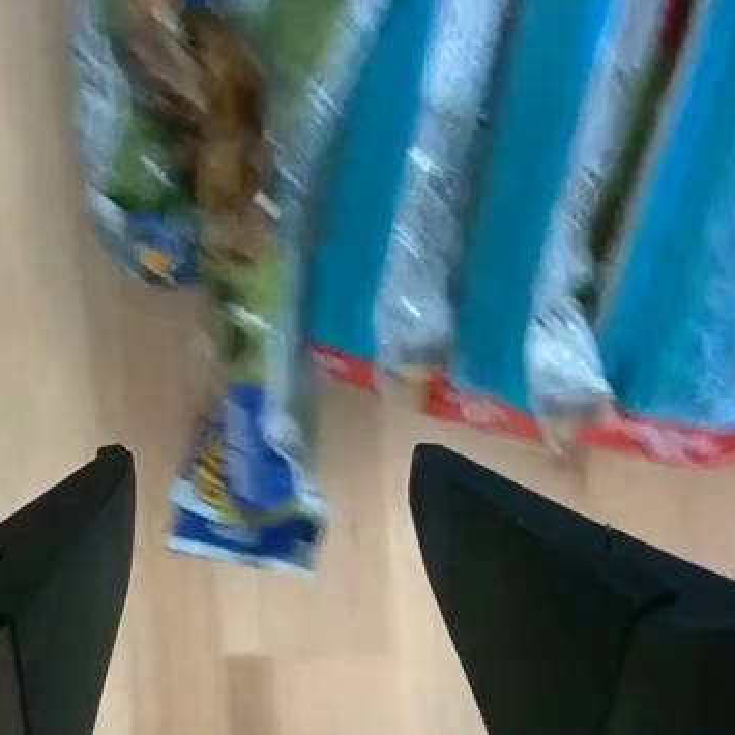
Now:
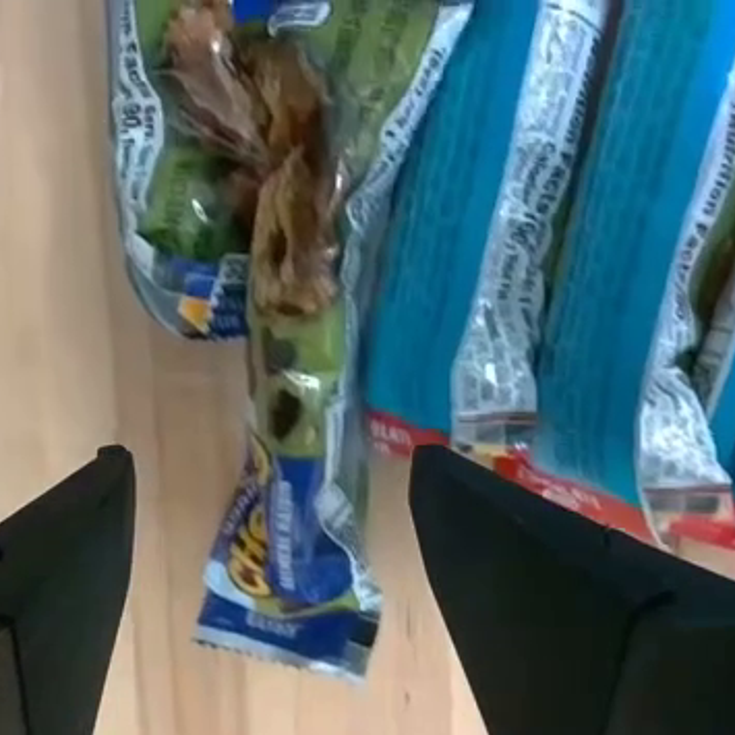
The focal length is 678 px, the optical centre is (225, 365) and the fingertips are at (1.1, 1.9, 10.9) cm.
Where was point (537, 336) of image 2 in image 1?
[451, 274]
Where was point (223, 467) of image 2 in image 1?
[186, 398]
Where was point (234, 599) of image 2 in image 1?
[200, 511]
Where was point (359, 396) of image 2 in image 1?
[302, 331]
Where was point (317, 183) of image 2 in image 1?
[257, 147]
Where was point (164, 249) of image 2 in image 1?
[126, 205]
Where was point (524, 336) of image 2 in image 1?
[440, 274]
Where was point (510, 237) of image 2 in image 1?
[431, 189]
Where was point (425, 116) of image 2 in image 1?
[356, 85]
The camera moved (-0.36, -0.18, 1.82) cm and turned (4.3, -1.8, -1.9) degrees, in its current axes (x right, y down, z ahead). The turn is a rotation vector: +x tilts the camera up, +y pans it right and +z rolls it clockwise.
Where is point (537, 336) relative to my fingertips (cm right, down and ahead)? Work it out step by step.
Match in image 1: (451, 274)
Lens distortion: small
Corrected for the turn = (451, 274) rotated by (-4.3, 1.8, 1.9) degrees = (475, 333)
Shift in x = 475 - 537 = -62 px
Pixels from centre = 475 - 225 = 250 px
Depth = (focal length * move right - pixels from centre * move ahead) / shift = (678 * (-0.36) - 250 * 1.82) / (-62) = (-244.08 - 455) / (-62) = -699.08 / (-62) = 11.3 cm
Right of the camera = (x - centre x) * depth / focal length = (537 - 225) * 11.3 / 678 = 5.2 cm
Down from the camera = (y - centre y) * depth / focal length = (336 - 365) * 11.3 / 678 = -0.5 cm
From the fingertips = (right, down, depth) - fingertips = (5.2, -0.5, 11.3) - (1.1, 1.9, 10.9) = (4.1, -2.4, 0.4) cm
Between the fingers? no
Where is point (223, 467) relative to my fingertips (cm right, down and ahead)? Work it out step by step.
Match in image 1: (186, 398)
Lens distortion: small
Corrected for the turn = (186, 398) rotated by (-4.3, 1.8, 1.9) degrees = (205, 448)
Shift in y = 448 - 467 = -19 px
Pixels from centre = 448 - 365 = 83 px
Depth = (focal length * move down - pixels from centre * move ahead) / shift = (678 * (-0.18) - 83 * 1.82) / (-19) = (-122.04 - 151.06) / (-19) = -273.1 / (-19) = 14.4 cm
Right of the camera = (x - centre x) * depth / focal length = (223 - 225) * 14.4 / 678 = 0.0 cm
Down from the camera = (y - centre y) * depth / focal length = (467 - 365) * 14.4 / 678 = 2.2 cm
From the fingertips = (right, down, depth) - fingertips = (0.0, 2.2, 14.4) - (1.1, 1.9, 10.9) = (-1.1, 0.3, 3.5) cm
Between the fingers? no
